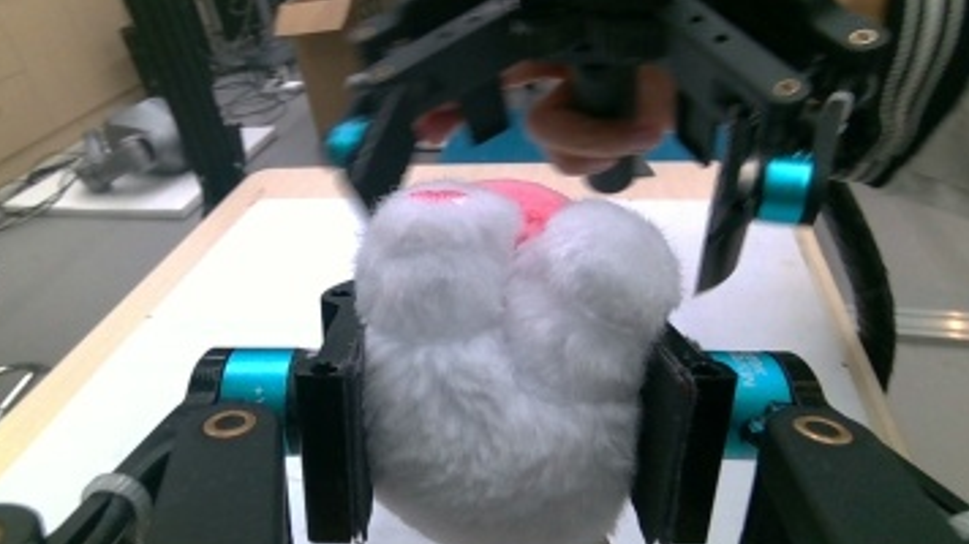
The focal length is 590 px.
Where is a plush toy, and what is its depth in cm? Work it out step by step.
Location: (515, 384)
Opposite edges: (364, 348), (637, 398)
Span in the image = √((637 - 364)² + (398 - 348)²) = 278 px
Actual span ≈ 3.8 cm
Distance from the camera = focal length · actual span / span in the image = 590 · 3.8 / 278 = 8.1 cm
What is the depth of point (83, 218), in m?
2.16
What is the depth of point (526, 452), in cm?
7.7
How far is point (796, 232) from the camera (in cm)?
45.4
